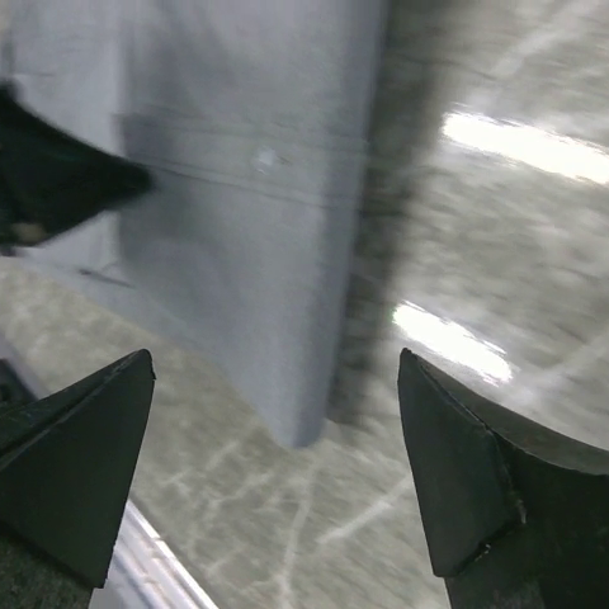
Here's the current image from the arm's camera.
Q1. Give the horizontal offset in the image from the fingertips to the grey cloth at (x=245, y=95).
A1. 1.9 cm to the left

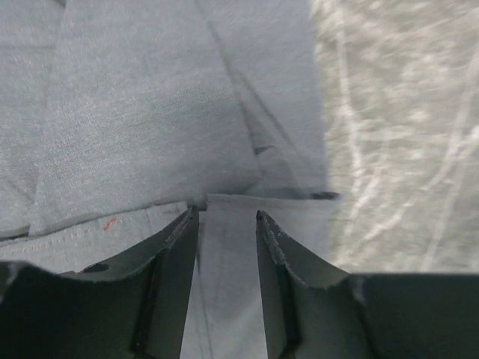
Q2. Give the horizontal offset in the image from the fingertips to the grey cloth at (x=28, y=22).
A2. 11.4 cm to the left

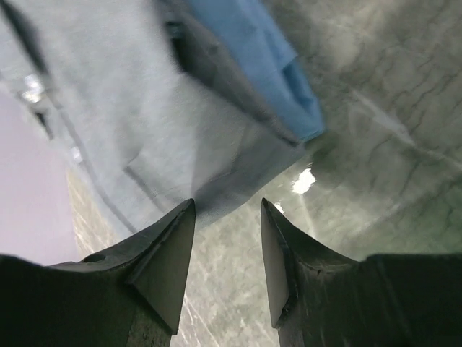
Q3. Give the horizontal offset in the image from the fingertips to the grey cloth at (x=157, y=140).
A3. 3.4 cm to the left

